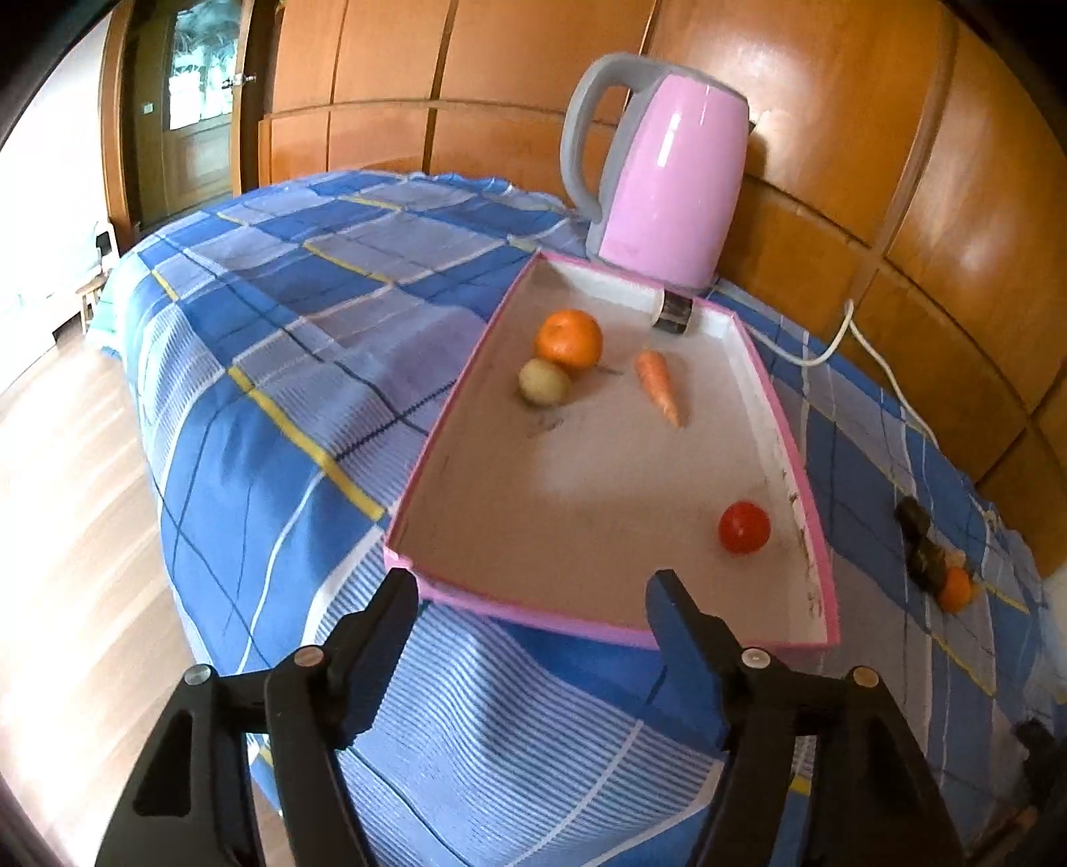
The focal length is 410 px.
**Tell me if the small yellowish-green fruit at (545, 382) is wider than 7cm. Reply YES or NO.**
NO.

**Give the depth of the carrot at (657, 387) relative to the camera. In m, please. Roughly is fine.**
It's about 0.24m away.

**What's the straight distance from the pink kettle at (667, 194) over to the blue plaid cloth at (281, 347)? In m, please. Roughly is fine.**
Just about 0.35m.

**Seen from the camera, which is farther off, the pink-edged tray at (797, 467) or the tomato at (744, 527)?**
The pink-edged tray is the more distant one.

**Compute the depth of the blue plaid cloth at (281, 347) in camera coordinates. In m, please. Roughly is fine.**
0.23m, roughly.

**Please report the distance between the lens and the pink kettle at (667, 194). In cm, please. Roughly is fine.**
Maybe 30cm.

